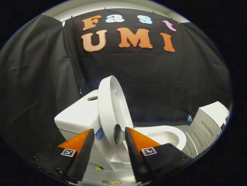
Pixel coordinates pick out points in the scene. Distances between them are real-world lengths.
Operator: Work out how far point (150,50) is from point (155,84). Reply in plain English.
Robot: The distance from point (150,50) to point (155,84) is 49.1cm.
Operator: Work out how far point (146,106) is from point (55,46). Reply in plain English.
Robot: The distance from point (146,106) to point (55,46) is 161.6cm.
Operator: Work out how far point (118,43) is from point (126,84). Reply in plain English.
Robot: The distance from point (118,43) to point (126,84) is 59.9cm.
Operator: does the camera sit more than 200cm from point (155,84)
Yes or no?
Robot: No.
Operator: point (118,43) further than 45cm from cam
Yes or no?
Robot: Yes.
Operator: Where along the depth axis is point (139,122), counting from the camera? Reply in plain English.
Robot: Measured from the camera, point (139,122) is 122.7cm away.
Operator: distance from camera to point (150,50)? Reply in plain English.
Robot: The image puts point (150,50) at a depth of 87.0cm.
